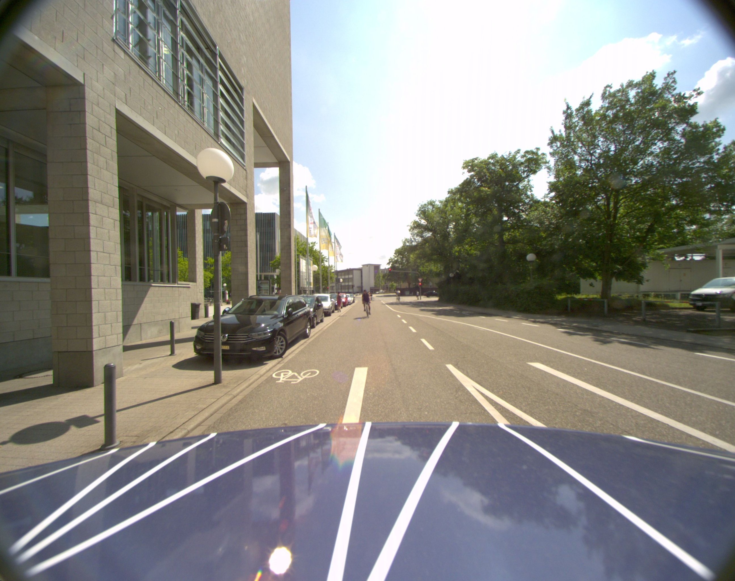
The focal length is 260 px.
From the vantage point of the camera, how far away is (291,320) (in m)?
6.84

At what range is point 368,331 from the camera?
11.1m

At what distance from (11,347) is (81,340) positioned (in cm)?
277

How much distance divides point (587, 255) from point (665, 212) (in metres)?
4.02

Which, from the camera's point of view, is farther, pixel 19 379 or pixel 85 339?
pixel 19 379

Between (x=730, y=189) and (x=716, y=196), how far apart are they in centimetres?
44

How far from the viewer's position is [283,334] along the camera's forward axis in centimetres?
641

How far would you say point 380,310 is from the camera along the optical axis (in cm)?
2319

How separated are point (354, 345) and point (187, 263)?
12.4m

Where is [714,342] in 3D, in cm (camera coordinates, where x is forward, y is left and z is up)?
(762, -1020, -145)

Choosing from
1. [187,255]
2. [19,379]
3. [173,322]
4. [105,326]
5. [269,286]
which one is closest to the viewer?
[105,326]

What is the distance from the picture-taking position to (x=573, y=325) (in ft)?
38.3

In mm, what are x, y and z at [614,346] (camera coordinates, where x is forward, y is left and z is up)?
(7577, -7217, -1564)

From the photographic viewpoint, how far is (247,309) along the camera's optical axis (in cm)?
772

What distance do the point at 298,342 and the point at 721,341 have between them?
42.6 feet

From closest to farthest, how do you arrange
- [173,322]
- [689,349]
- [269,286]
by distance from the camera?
[689,349] → [173,322] → [269,286]

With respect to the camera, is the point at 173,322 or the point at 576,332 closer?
the point at 173,322

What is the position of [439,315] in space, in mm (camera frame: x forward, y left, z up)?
(17148, -4681, -1486)

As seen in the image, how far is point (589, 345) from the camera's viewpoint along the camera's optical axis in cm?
770

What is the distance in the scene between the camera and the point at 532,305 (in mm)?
16309

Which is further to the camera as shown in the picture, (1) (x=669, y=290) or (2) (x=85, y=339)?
(1) (x=669, y=290)

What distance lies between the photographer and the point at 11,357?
506 centimetres

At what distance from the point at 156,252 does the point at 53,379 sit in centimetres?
564
